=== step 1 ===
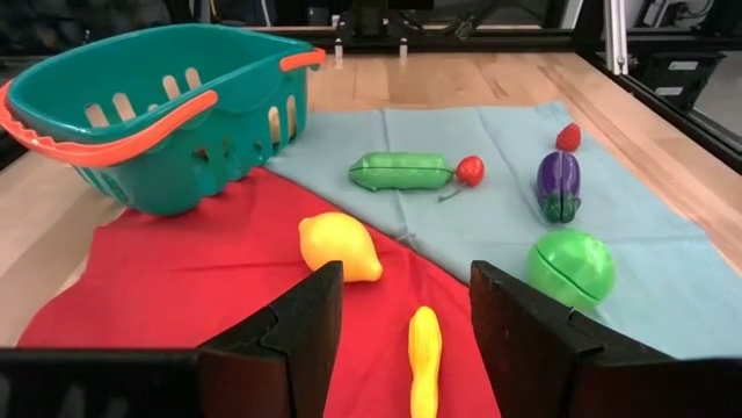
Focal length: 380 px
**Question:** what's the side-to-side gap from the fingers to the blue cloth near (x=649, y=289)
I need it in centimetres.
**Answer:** right: 16.6

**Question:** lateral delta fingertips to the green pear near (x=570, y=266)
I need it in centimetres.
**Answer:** right: 9.9

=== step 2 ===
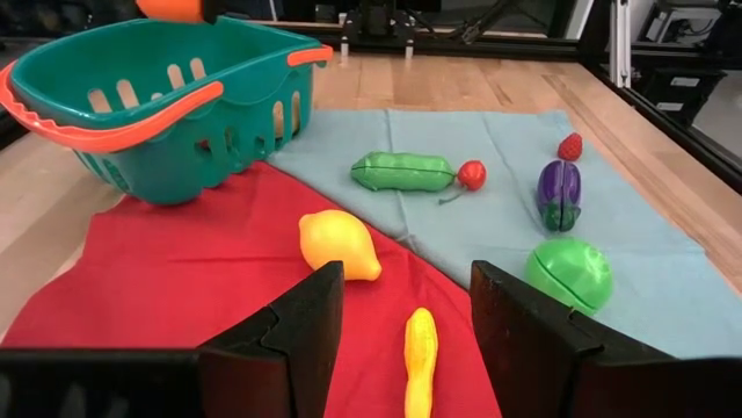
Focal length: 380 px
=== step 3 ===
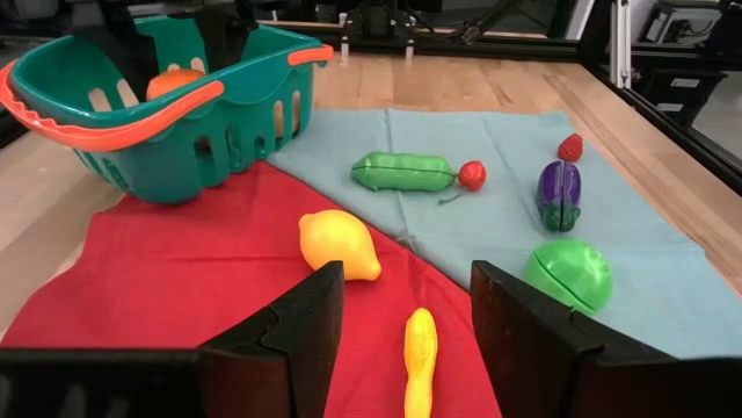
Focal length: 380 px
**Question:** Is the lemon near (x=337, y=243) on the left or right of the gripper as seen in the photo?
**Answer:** left

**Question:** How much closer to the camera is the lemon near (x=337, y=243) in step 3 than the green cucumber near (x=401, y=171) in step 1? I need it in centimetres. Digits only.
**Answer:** 8.1

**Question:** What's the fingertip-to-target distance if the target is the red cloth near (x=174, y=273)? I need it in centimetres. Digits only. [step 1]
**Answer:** 20.2

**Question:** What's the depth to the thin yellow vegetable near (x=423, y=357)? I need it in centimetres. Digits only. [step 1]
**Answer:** 19.3

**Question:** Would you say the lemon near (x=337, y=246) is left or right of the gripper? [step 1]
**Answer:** left

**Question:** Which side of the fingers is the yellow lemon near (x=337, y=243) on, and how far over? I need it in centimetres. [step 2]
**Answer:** left: 3.3

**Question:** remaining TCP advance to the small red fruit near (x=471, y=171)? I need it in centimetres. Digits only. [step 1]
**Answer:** 21.8

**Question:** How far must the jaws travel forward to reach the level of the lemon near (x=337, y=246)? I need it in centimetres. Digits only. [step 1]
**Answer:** 11.4

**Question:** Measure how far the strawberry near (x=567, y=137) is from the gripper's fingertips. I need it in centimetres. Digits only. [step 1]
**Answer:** 33.0

